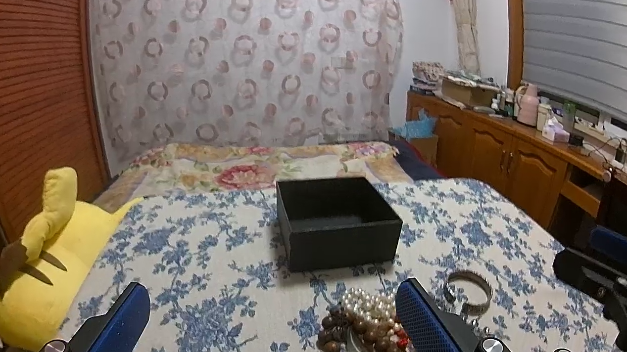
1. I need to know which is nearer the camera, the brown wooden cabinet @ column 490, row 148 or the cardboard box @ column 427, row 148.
the brown wooden cabinet
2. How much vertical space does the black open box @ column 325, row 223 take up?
5.8 cm
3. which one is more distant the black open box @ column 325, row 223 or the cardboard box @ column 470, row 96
the cardboard box
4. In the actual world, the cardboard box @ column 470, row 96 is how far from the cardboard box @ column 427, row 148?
48.4 cm
